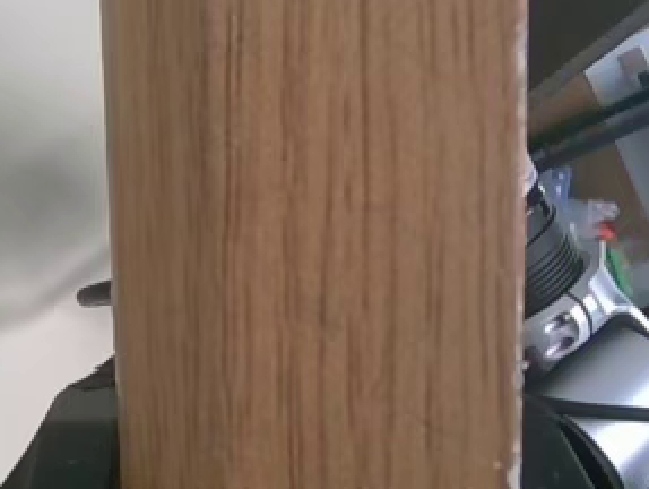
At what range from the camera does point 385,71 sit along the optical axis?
0.067 meters

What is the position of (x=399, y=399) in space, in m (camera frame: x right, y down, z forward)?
(0.005, 0.011, 0.065)

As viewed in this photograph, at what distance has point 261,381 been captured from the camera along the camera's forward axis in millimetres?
64

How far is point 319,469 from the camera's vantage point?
6.4cm

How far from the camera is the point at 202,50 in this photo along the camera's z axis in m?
0.066

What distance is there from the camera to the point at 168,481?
64 mm

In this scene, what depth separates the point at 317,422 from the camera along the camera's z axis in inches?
2.52

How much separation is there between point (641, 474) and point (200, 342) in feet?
1.127

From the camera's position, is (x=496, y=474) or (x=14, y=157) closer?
(x=496, y=474)

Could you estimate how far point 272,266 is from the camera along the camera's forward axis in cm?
6.5

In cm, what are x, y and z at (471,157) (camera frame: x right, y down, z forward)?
(1.0, -0.6, 6.7)

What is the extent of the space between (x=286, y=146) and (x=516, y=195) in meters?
0.017

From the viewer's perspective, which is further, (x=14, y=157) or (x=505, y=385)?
(x=14, y=157)

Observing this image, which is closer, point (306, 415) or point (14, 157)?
point (306, 415)

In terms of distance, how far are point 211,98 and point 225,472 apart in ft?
0.089

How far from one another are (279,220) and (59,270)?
291 millimetres

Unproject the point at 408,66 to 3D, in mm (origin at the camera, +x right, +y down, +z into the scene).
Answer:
(6, -13, 67)

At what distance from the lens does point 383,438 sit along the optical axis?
0.212ft

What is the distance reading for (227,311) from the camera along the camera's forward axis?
64 mm

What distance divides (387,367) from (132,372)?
19 mm
